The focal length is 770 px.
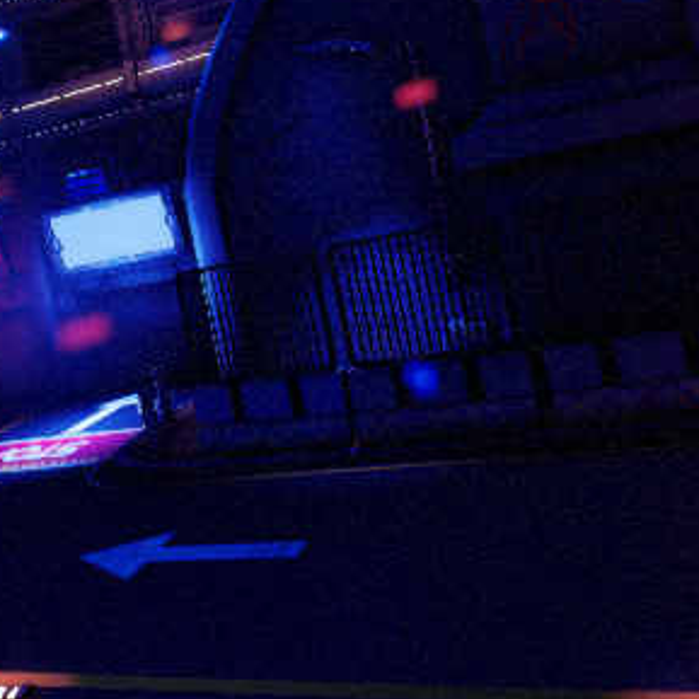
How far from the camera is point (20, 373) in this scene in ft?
69.4

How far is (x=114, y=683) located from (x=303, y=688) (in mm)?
1732

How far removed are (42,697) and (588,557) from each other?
4.98 m

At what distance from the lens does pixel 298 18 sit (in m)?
14.4

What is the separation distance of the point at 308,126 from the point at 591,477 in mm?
8639

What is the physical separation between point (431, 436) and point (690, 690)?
5.45 m

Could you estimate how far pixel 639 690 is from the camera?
6.03 meters

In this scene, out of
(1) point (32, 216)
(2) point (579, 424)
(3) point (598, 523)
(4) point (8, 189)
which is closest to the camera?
(3) point (598, 523)

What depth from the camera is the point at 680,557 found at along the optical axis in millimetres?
7565

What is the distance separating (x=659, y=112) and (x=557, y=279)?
2584mm

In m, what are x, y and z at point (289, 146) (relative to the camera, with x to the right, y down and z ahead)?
(-1.24, -4.15, 15.07)

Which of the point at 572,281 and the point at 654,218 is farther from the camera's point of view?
the point at 572,281

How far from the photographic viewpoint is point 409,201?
14755 millimetres

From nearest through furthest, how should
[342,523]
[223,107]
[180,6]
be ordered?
[342,523]
[223,107]
[180,6]

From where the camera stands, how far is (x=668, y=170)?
410 inches

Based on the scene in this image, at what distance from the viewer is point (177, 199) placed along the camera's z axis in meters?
17.7

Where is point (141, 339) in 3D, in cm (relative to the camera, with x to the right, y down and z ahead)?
(-543, -37, 1988)

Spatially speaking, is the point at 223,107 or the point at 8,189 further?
the point at 8,189

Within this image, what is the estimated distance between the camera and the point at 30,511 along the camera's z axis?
467 inches

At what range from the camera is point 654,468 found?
9.46 m

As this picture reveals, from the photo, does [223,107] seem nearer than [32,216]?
Yes

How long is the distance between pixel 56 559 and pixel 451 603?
5.13 m

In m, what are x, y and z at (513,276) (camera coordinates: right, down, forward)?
(2.28, -1.13, 11.27)
